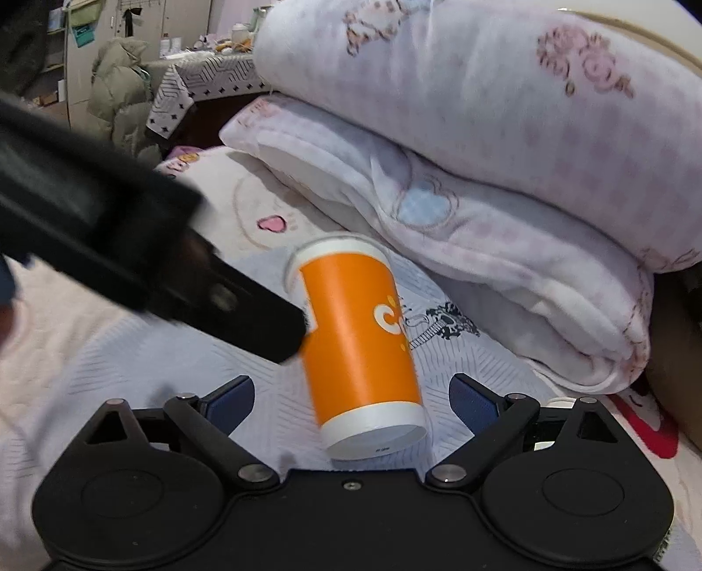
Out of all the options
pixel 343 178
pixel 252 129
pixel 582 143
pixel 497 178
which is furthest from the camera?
pixel 252 129

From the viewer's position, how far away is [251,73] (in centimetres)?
82.4

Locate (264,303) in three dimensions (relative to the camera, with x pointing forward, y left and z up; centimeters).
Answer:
(8.9, 2.4, 0.1)

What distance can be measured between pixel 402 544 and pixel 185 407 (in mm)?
70

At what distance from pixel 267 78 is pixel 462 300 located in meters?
0.393

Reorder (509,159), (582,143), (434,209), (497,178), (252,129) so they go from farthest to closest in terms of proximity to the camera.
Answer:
(252,129)
(434,209)
(497,178)
(509,159)
(582,143)

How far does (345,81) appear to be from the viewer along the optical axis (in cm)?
28.6

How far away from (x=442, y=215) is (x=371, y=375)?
0.644 ft

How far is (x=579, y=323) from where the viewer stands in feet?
0.737

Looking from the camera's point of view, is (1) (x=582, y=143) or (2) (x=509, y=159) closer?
(1) (x=582, y=143)

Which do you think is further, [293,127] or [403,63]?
[293,127]

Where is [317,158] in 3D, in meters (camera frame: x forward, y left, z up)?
(0.345, 0.038, 0.167)

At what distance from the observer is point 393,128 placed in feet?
0.986

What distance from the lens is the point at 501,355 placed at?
272mm

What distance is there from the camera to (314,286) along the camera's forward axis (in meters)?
0.202

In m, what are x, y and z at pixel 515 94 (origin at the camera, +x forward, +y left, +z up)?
(0.189, -0.127, 0.162)

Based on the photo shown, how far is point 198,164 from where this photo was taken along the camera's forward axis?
0.458m

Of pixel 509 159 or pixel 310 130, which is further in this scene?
pixel 310 130

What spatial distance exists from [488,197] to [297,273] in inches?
7.57

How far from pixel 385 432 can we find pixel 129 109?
136.2 centimetres

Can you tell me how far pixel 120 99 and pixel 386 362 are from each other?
4.438 feet

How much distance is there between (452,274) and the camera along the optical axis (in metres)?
0.302

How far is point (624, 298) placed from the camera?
0.672ft
